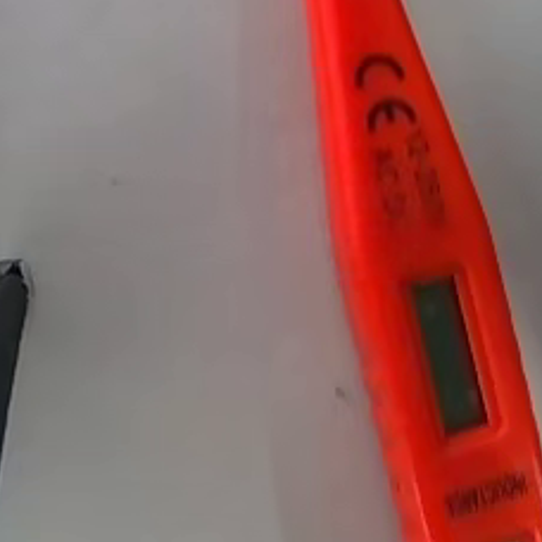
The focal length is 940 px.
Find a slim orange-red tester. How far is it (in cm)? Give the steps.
Position in the image: (419, 267)
Edges: (333, 223), (474, 190)
Apparent span = √((474 − 333)² + (223 − 190)²) = 145 px
True span ≈ 1.6 cm
Distance = focal length × true span / apparent span = 940 × 1.6 / 145 = 10.4 cm
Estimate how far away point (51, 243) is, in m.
0.10
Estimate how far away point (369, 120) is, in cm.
9.8
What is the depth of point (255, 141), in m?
0.11
